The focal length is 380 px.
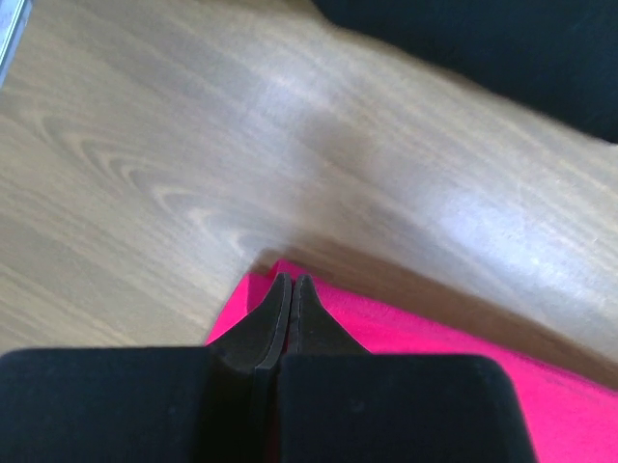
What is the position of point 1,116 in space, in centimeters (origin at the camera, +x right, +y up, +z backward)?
(-16.1, 6.2, -19.4)

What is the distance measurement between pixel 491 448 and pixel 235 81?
0.615 feet

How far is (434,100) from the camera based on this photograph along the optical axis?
0.182m

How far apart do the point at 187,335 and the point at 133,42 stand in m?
0.158

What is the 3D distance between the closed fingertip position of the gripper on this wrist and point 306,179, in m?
0.066

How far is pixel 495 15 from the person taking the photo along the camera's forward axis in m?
0.136

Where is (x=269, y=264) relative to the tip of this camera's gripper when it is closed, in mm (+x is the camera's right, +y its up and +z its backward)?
(-16, 3, -58)

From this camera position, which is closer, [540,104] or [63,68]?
[540,104]

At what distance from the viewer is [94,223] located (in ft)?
0.677

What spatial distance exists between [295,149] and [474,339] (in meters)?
0.143

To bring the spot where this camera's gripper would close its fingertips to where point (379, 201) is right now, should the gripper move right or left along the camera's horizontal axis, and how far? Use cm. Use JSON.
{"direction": "right", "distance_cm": 4.2}

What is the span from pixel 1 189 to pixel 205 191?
11.3 cm

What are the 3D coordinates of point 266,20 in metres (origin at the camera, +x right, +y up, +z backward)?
(-0.021, 0.101, -0.176)

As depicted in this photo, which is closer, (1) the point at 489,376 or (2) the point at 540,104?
(1) the point at 489,376

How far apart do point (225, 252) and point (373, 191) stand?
0.086 m

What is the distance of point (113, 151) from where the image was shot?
0.196 meters

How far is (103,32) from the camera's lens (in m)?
0.181

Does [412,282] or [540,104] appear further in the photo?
[412,282]

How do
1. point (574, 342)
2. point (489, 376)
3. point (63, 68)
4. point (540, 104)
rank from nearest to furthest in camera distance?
point (489, 376) → point (540, 104) → point (63, 68) → point (574, 342)

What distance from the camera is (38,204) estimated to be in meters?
0.205

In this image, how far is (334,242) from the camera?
7.96 inches

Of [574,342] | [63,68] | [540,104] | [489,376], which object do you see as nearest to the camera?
[489,376]

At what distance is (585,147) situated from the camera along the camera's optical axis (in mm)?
184

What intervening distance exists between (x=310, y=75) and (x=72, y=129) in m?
0.126

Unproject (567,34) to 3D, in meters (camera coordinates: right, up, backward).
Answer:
(0.095, 0.075, -0.138)

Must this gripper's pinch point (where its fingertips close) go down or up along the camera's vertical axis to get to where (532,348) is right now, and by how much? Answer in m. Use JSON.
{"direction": "down", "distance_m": 0.045}

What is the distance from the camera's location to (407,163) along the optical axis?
7.48 inches
